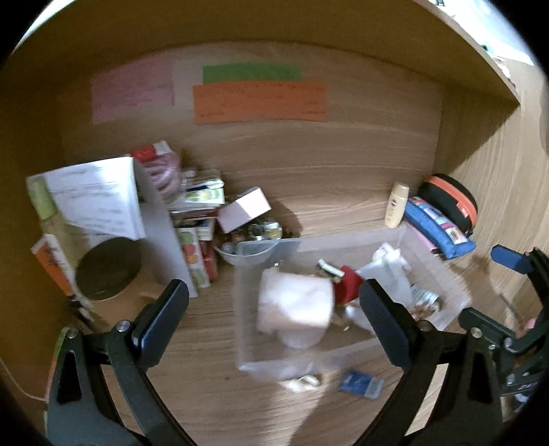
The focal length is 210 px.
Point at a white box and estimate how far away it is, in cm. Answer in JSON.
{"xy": [244, 209], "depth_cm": 28.4}
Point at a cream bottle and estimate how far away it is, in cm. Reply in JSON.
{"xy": [396, 206], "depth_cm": 38.8}
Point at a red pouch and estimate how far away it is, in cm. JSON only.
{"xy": [347, 285], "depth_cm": 25.1}
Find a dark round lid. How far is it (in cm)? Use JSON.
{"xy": [108, 268], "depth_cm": 16.1}
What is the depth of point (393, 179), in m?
0.404
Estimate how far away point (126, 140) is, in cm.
25.0
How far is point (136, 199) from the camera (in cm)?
13.8
